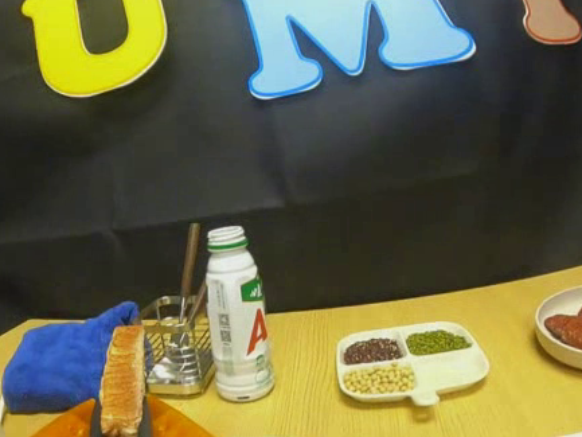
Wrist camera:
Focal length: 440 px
Point <34, 201> vs the metal utensil holder near <180, 352>, which is nearer the lens?
the metal utensil holder near <180, 352>
Estimate the distance that separates the metal utensil holder near <180, 352> and the wooden table near <463, 426>. Answer in centimetres.
around 31.6 centimeters
How far is the white bottle near <238, 319> from me, looking through this camera, in centimetres?
around 41.4 centimeters
How much more remote from the camera is point <339, 175> than the blue cloth near <59, 366>, in centimetres?
around 23.4 centimeters
Distance of the blue cloth near <59, 366> relative to point <500, 280>, in centimetres?
around 64.1 centimeters
